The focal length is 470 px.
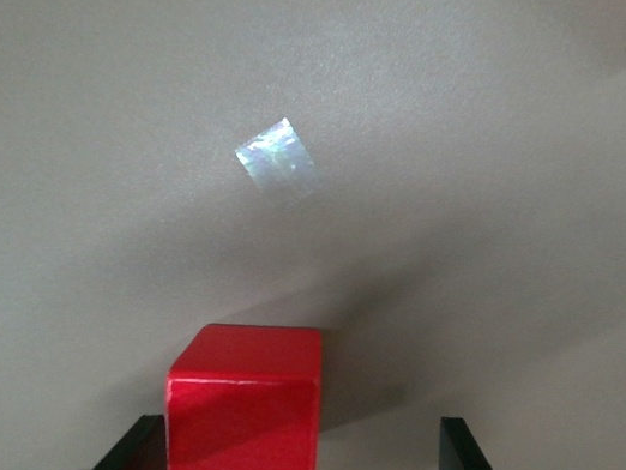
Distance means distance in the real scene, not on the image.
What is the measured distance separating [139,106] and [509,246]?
0.509 ft

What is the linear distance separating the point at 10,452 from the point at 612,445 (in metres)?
0.261

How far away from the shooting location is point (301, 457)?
14.3 centimetres

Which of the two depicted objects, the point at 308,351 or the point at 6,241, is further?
the point at 6,241

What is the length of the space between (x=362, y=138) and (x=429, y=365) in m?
0.098

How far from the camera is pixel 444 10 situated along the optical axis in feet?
0.577

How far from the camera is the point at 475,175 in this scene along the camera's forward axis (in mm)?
183

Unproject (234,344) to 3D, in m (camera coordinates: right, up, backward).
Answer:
(-0.028, -0.040, -0.167)

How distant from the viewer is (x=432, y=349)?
191 millimetres

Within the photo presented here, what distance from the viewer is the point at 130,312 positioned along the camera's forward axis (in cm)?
19.0

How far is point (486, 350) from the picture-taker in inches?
7.53

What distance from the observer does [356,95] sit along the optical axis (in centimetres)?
18.0

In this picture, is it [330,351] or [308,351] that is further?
[330,351]

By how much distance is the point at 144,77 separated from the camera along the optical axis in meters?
0.179

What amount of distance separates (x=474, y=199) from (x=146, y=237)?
0.430 feet

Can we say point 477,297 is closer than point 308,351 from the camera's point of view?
No

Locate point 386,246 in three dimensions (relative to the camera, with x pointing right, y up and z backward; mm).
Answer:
(30, -5, -186)

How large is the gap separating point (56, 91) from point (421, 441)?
0.204 meters

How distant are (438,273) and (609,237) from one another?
0.073m

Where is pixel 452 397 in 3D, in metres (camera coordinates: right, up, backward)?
(0.060, -0.070, -0.194)

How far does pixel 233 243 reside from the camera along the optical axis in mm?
186
